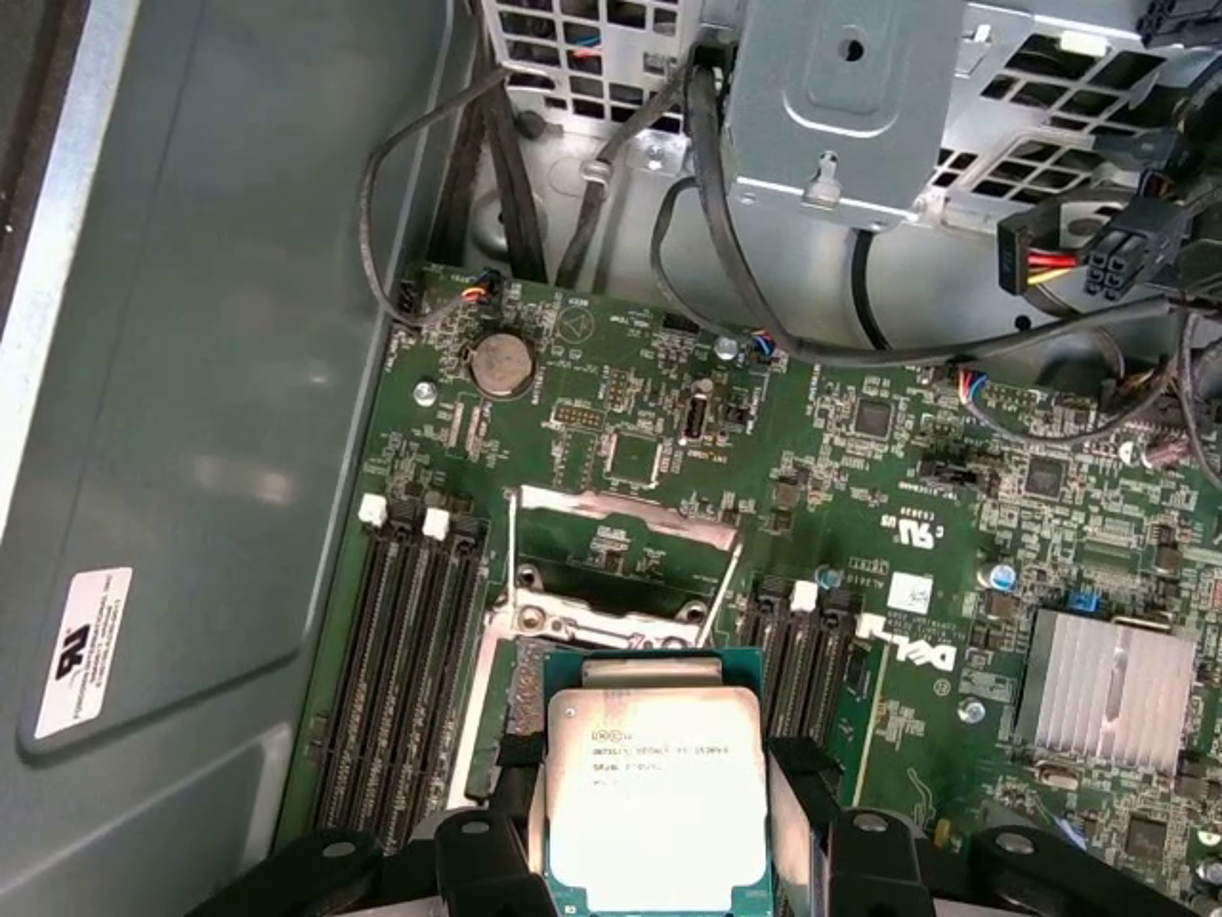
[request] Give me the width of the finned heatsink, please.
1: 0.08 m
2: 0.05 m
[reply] 2
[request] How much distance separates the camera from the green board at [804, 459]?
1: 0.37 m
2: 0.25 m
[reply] 2
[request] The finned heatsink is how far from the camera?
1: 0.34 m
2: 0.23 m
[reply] 2
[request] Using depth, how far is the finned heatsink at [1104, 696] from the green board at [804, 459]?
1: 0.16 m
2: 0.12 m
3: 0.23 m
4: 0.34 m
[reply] 2
